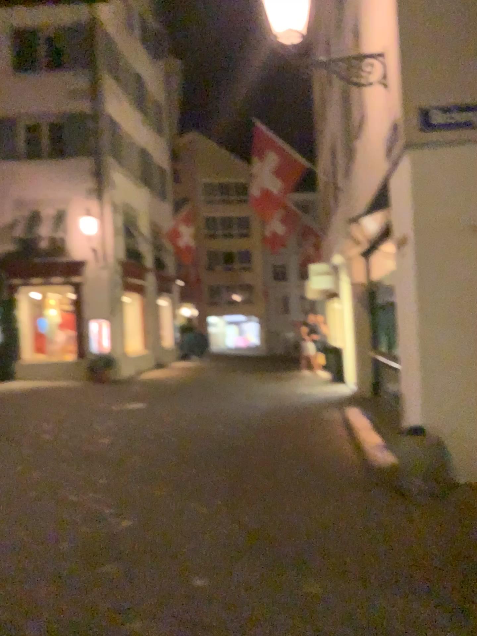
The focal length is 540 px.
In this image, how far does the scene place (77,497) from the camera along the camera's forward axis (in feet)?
15.1

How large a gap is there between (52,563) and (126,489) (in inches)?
54.3

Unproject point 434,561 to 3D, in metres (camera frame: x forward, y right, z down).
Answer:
(3.30, 1.21, 1.54)

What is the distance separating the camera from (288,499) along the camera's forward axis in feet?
14.4

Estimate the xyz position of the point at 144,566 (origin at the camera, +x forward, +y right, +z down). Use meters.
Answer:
(3.34, -0.58, 1.58)

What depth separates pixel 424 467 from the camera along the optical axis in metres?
4.55

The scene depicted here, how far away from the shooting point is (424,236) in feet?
15.9

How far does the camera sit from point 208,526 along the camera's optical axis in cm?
392

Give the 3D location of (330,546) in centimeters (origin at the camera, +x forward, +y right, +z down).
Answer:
(353, 61, 154)

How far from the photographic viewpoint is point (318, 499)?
172 inches

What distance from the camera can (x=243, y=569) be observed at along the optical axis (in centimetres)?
327

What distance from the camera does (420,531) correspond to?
12.1ft

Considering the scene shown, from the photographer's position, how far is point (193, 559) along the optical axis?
3424mm

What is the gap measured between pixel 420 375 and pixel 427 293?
73 centimetres
